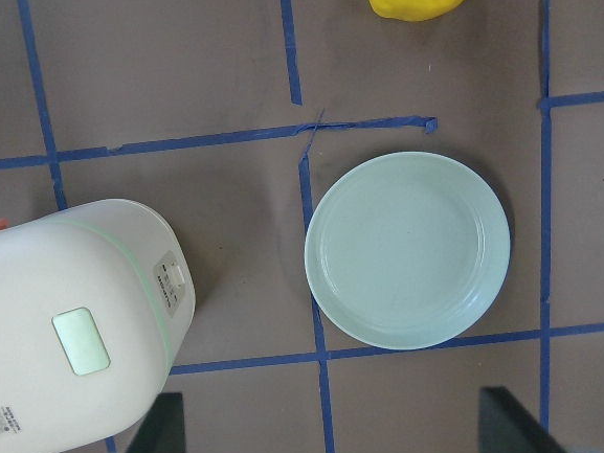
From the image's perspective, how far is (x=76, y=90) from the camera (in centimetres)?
45.7

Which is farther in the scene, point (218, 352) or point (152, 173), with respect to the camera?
point (218, 352)

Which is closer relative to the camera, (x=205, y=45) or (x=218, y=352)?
(x=205, y=45)

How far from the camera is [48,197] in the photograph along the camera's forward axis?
47.8 cm

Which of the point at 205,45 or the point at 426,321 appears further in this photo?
the point at 426,321

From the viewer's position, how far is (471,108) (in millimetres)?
463

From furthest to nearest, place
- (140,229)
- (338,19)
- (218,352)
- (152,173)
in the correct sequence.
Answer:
(218,352), (152,173), (338,19), (140,229)

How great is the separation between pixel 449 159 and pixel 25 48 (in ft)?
1.348

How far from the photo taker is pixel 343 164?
1.554ft

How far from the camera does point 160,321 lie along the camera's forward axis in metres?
0.349

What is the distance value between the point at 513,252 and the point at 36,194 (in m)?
0.483

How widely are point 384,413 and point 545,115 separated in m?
0.350

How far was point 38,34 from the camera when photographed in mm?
445

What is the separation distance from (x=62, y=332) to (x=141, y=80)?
25.2 cm

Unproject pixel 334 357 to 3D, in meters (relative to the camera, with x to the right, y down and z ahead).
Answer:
(0.034, 0.139, 0.517)

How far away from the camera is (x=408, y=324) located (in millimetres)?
496

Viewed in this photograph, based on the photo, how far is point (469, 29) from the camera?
447 millimetres

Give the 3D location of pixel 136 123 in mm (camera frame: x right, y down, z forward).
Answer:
(-159, -99, 464)

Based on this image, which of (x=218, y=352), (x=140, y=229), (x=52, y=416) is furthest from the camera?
(x=218, y=352)

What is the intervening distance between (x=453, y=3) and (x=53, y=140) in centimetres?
38.8

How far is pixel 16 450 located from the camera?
33.2cm

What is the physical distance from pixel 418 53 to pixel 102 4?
29.6 cm

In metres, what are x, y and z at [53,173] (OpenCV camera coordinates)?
(-0.245, -0.053, 0.473)
